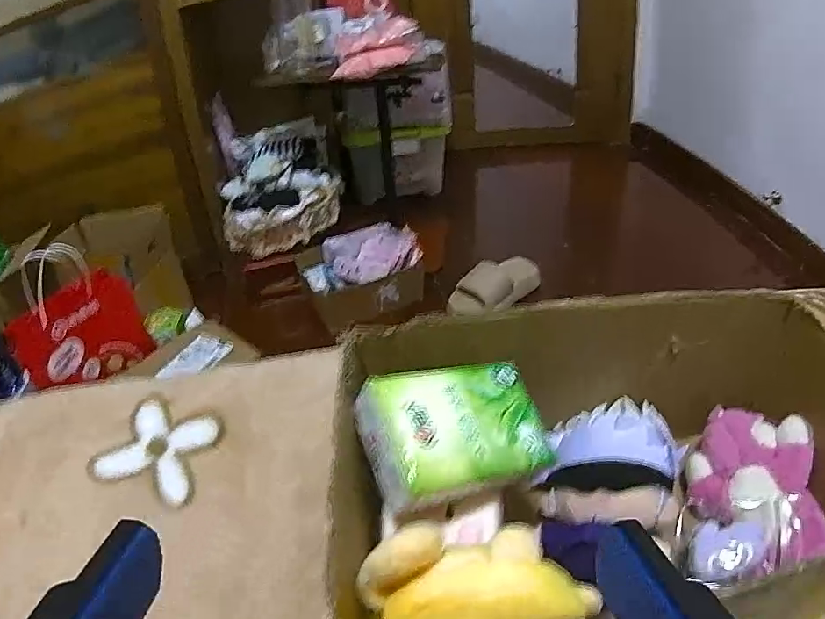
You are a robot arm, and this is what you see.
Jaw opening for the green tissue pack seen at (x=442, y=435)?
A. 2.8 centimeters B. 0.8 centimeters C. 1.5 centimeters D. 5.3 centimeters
D
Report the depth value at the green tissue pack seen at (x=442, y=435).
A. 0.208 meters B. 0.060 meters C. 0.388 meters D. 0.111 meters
A
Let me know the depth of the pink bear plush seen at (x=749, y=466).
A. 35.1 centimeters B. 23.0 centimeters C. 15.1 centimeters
B
